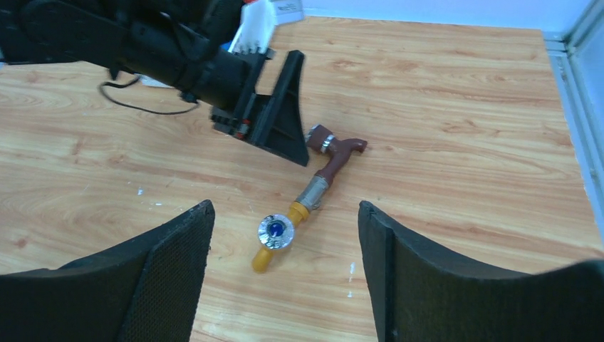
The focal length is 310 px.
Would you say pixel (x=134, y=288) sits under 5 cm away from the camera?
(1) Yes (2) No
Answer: 2
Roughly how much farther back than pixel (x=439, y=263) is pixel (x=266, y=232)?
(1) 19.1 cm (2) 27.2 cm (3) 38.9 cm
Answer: 2
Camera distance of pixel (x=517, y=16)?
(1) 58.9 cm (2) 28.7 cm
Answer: 1
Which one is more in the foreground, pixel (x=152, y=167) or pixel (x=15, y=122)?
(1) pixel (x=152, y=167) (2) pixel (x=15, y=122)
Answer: 1
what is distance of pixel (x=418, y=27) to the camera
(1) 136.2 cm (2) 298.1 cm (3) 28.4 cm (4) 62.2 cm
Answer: 4
